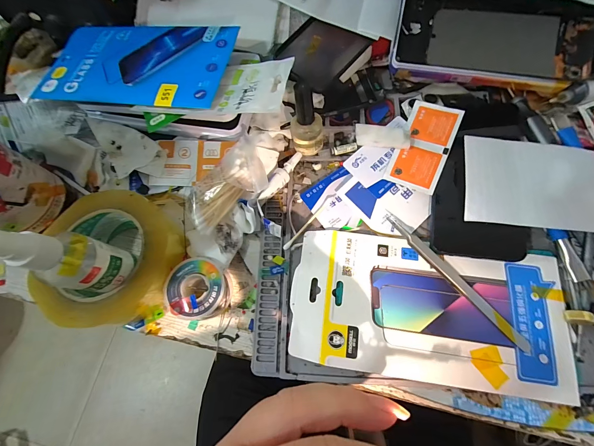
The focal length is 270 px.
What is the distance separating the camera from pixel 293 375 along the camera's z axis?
241 mm

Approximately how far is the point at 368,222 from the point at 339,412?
0.630 feet

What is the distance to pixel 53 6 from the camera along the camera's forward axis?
33.6 centimetres

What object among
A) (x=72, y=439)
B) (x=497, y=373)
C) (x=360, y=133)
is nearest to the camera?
(x=497, y=373)

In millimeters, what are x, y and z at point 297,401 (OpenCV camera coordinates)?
(0, 71, 108)

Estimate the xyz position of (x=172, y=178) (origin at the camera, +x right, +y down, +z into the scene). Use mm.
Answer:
(-133, -47, 293)

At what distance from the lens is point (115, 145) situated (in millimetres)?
304

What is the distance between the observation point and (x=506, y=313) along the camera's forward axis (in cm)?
23.6

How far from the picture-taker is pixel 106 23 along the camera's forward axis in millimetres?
335

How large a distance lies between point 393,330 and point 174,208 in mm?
254

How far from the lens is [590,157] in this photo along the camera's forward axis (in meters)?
0.251

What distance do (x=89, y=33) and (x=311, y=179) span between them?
0.325m

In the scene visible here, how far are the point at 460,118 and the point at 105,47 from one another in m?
0.403

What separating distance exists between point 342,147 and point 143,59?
0.234 metres

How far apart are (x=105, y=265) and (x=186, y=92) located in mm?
172

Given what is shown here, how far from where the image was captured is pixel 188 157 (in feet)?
0.972

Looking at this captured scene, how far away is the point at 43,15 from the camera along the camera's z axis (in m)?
0.356

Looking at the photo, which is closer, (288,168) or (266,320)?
(266,320)

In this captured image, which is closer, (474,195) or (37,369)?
(474,195)

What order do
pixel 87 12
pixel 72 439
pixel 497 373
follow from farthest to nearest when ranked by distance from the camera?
pixel 72 439, pixel 87 12, pixel 497 373

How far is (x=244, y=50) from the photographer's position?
311mm

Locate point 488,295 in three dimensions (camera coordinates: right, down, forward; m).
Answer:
(0.170, 0.064, 0.243)

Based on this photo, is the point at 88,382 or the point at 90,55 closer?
the point at 90,55
